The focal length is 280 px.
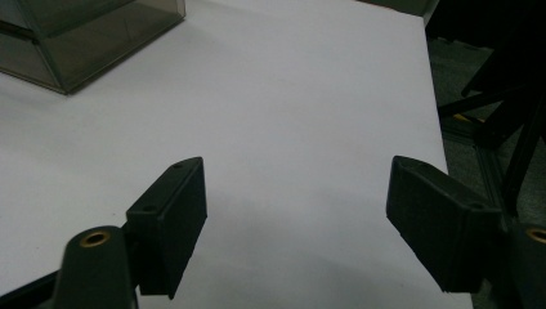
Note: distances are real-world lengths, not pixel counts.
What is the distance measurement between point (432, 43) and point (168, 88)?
7.432 feet

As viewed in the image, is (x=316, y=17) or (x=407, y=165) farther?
(x=316, y=17)

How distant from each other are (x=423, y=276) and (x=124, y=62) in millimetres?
223

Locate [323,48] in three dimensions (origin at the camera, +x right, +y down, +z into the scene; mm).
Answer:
(46, -94, 249)

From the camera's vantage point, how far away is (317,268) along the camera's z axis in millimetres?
117

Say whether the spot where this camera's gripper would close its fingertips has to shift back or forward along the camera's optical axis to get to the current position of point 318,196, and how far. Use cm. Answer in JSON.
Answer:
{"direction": "forward", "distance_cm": 2.9}

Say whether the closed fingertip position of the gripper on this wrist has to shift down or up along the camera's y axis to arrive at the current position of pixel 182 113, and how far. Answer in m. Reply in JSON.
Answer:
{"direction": "up", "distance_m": 0.031}

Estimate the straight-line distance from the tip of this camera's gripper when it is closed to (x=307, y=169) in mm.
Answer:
41

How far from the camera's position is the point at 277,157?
0.155 meters

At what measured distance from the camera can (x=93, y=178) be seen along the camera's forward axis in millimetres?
134

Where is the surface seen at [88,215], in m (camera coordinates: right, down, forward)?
(-0.080, 0.027, 0.121)

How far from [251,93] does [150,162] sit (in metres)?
0.083

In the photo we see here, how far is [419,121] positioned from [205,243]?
6.26 inches

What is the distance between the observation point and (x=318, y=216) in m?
0.134

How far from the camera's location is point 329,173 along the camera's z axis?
0.152 meters

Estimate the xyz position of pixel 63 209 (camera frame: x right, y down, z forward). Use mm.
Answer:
(-91, 24, 122)

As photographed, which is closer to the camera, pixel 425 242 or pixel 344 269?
pixel 425 242

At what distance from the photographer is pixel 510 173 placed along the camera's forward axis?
3.206 ft

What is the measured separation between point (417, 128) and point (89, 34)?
0.215m

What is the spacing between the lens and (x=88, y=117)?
0.159 metres

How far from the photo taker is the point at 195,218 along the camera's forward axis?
0.273 ft

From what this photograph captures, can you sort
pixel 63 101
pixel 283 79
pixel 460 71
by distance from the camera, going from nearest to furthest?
pixel 63 101 → pixel 283 79 → pixel 460 71

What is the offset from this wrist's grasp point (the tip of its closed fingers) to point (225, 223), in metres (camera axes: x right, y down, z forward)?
(-0.030, 0.025, 0.014)

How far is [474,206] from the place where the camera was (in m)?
0.064

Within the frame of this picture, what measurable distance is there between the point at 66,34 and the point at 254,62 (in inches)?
4.71

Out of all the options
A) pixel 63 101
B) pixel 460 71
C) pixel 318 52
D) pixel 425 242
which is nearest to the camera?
pixel 425 242

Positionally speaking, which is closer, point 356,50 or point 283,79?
point 283,79
